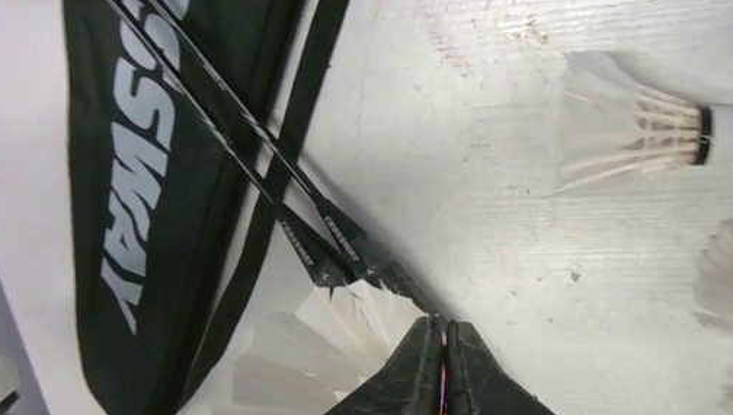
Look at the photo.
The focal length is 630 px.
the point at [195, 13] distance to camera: 41 cm
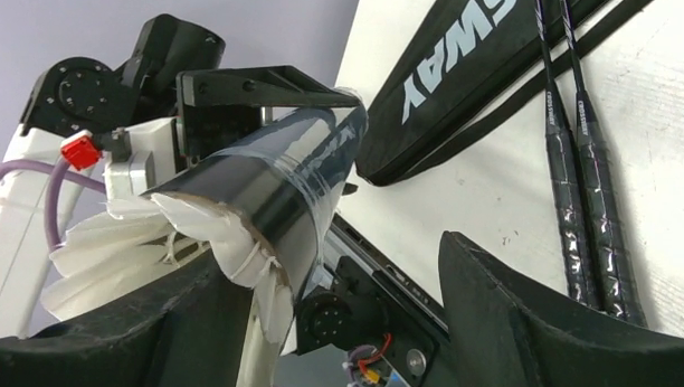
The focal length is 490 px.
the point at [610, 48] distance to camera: 41 cm
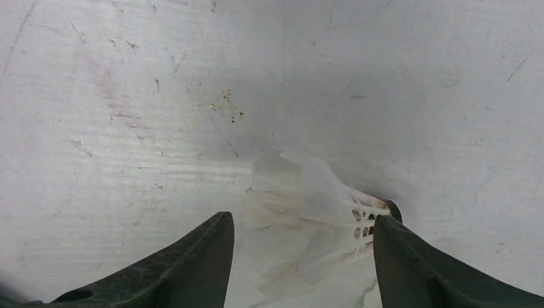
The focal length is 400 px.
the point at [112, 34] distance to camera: 17 cm
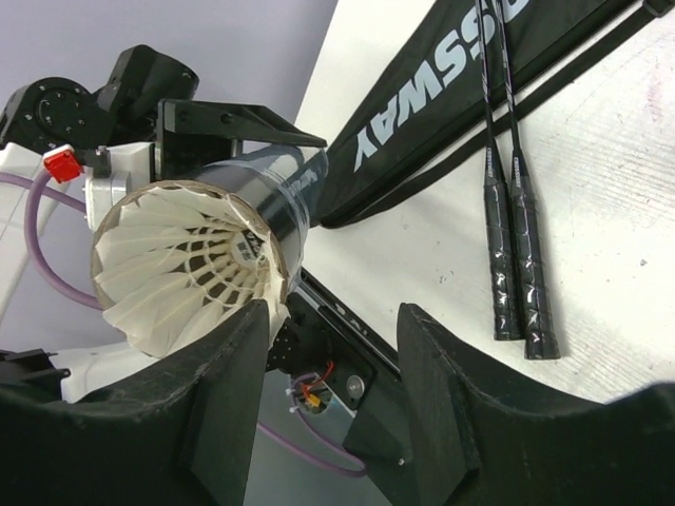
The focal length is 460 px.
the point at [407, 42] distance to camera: 57 cm
